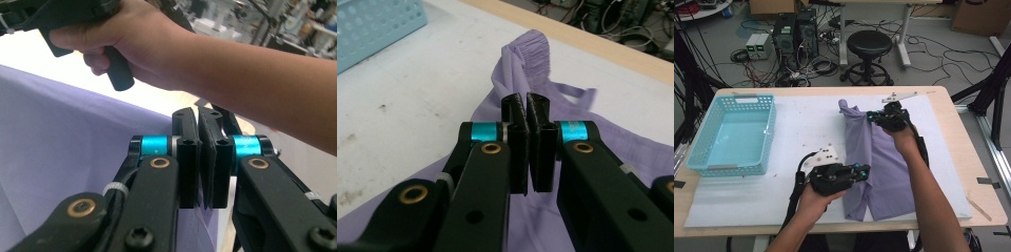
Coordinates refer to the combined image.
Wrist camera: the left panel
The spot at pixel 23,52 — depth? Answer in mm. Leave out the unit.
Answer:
444
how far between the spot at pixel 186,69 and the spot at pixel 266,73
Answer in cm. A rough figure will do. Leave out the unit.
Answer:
6
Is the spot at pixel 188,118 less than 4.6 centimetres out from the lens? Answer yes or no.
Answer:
No.
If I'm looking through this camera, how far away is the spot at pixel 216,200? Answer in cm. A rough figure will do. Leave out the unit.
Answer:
9
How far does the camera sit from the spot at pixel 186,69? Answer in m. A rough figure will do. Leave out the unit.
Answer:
0.20
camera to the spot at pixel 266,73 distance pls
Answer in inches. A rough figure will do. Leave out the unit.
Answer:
7
